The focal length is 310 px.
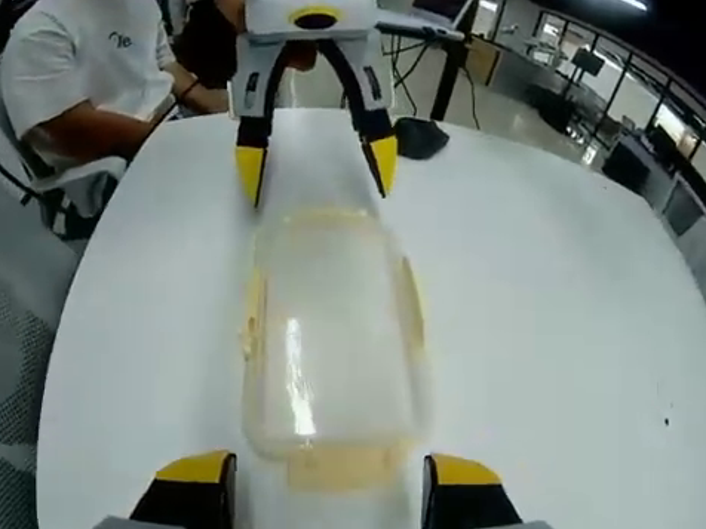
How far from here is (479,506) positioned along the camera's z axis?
0.202ft

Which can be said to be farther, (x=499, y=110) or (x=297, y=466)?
(x=499, y=110)

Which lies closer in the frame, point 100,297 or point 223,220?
point 100,297

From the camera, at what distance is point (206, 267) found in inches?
8.54

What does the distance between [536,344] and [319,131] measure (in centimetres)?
33.7

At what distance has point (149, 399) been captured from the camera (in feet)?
0.49

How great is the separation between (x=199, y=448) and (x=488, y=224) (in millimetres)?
318

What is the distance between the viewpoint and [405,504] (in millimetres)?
137

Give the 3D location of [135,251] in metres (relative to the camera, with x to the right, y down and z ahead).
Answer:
(-0.179, -0.016, 0.215)

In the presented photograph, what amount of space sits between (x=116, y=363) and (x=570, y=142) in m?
4.42

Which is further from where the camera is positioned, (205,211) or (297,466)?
(205,211)

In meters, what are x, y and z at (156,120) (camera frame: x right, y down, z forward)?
(-0.429, -0.344, 0.554)

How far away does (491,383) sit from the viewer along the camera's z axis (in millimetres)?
194

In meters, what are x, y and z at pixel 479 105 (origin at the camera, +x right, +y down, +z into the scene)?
(1.362, -1.707, 2.829)

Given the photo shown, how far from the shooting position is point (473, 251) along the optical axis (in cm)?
27.4

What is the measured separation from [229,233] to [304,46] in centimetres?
16.5

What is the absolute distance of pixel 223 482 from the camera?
0.07 meters

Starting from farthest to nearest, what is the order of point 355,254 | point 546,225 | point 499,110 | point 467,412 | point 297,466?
point 499,110 > point 546,225 > point 355,254 > point 467,412 > point 297,466

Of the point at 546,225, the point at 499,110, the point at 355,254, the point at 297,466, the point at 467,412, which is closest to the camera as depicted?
the point at 297,466

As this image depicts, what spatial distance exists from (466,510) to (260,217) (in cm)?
25.0

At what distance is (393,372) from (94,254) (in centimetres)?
26.6

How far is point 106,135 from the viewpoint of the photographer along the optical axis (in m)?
0.43

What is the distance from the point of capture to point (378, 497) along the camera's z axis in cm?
13.8
